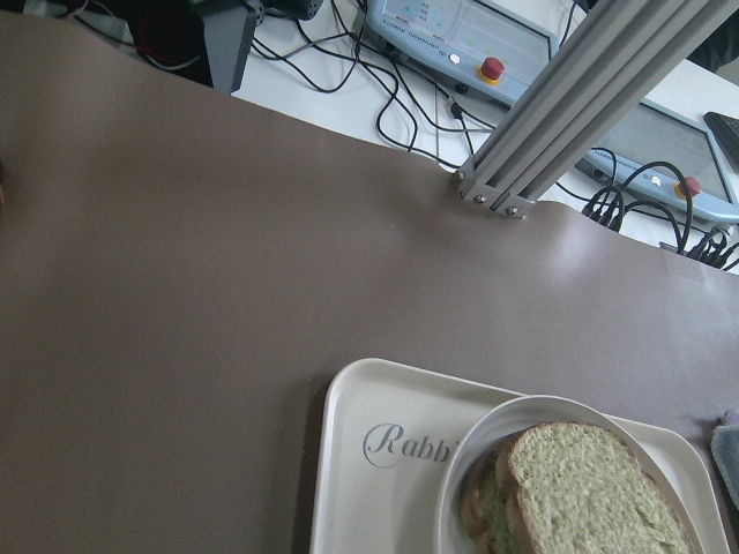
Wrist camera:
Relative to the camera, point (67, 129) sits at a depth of 35 centimetres.
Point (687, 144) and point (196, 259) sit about 83 centimetres from each other.
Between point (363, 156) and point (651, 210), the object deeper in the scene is point (651, 210).
